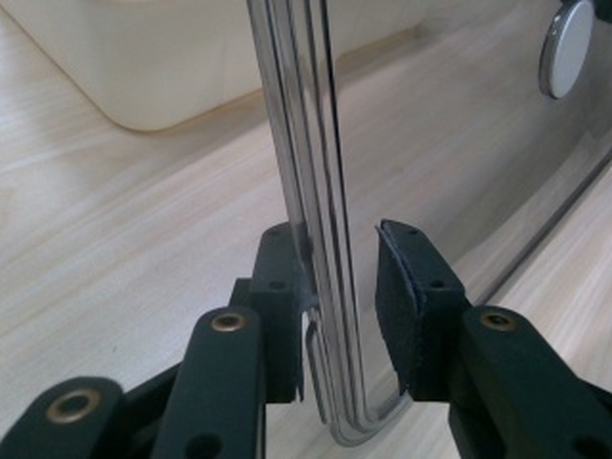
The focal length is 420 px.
nearer the camera? point (x=484, y=247) or point (x=249, y=335) -> Should be point (x=249, y=335).
0.5 meters: is point (x=611, y=349) farther than that from the camera? Answer yes or no. -> No
Which is further off, point (x=129, y=196) or point (x=83, y=431)? -> It would be point (x=129, y=196).
Distance from point (x=484, y=247) to point (x=83, y=431)? -> 0.202 meters
Estimate the true distance between point (x=129, y=196) and point (x=249, y=335). -> Estimated: 0.156 meters.
